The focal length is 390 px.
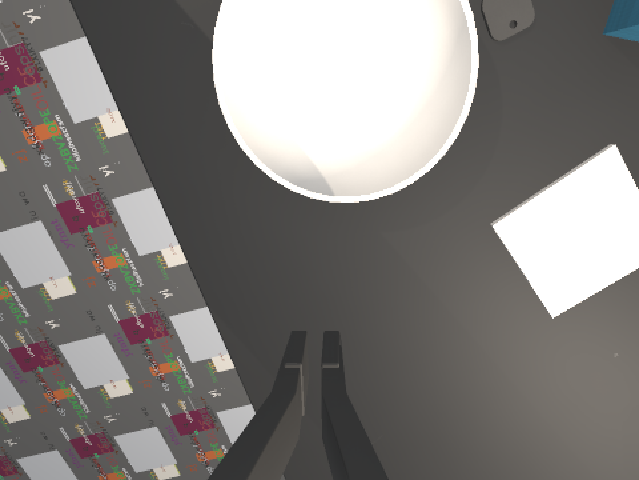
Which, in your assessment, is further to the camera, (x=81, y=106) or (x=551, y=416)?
(x=81, y=106)

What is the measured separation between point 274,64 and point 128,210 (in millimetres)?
837

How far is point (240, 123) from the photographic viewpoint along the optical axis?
19.5cm

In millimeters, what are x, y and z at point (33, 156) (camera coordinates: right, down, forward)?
(-628, -184, 904)

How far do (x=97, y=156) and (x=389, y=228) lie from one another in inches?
33.97

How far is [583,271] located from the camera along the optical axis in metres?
0.234

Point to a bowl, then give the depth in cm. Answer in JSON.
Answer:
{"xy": [345, 90], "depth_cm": 20.9}

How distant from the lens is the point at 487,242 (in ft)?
0.774

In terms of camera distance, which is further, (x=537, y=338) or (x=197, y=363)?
(x=197, y=363)

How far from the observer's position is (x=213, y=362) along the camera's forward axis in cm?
105.8

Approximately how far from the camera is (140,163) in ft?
2.930

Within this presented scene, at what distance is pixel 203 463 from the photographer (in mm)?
1180

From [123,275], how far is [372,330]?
0.891 metres

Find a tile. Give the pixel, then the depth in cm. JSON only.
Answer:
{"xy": [581, 232], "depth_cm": 22.6}

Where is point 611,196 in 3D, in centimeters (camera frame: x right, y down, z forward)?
(17.2, -2.5, 21.8)

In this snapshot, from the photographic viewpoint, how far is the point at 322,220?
238 millimetres

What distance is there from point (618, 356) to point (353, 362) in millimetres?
184

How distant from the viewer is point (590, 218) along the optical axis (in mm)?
223

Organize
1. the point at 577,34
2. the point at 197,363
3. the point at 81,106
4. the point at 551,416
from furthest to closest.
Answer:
the point at 197,363 > the point at 81,106 > the point at 551,416 > the point at 577,34
